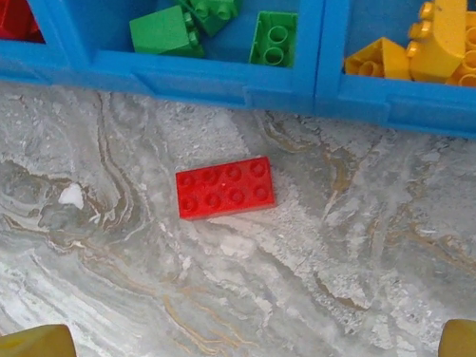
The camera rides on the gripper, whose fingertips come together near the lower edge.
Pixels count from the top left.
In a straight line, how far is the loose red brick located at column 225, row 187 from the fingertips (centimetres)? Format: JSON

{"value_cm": 15.8}

